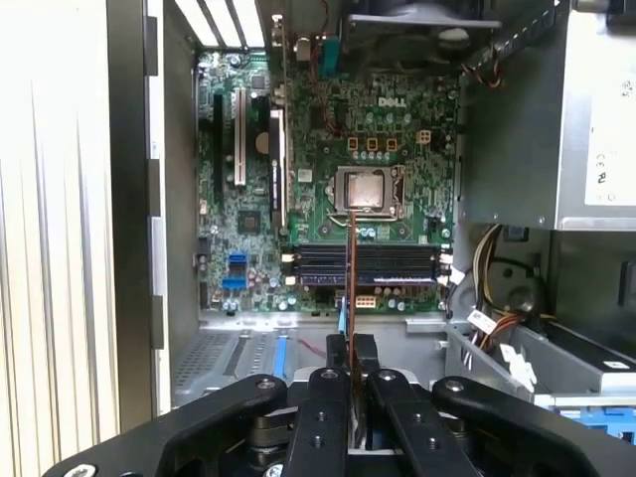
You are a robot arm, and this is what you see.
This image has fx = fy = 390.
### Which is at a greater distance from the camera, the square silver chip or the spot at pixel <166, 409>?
The square silver chip.

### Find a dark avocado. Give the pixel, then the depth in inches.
Can't see any dark avocado.

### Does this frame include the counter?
No.

